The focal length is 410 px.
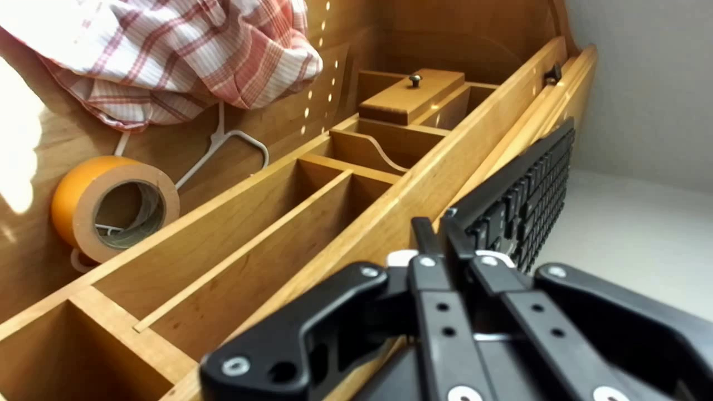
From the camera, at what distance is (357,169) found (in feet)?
1.554

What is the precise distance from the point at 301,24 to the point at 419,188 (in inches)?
14.10

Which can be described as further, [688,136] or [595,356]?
[688,136]

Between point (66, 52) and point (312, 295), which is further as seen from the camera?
point (66, 52)

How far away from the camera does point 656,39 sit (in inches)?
27.39

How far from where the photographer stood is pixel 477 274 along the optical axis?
12.1 centimetres

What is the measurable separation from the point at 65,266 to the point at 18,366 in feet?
0.619

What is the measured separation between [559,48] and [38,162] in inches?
28.84

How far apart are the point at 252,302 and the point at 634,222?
0.677m

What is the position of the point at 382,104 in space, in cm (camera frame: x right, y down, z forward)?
(3.4, -14.2, 59.5)

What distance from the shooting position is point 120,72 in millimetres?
428

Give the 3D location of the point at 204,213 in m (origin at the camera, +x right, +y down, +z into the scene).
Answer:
(-0.156, 0.012, 0.413)

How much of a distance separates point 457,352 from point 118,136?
508 millimetres

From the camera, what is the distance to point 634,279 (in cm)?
61.0

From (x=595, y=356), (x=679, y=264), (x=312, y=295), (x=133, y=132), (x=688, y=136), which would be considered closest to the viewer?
(x=595, y=356)

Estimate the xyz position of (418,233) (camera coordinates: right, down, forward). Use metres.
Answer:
(0.022, 0.012, 0.153)

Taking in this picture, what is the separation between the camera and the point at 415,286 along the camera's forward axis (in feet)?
0.363

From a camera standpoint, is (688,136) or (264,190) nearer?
(264,190)

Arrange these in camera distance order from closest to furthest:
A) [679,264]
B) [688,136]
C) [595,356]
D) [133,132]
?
1. [595,356]
2. [133,132]
3. [679,264]
4. [688,136]

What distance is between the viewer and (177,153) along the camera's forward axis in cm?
54.8

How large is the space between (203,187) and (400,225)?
1.299 feet

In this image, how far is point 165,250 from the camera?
38.4cm

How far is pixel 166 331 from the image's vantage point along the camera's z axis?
30.5cm
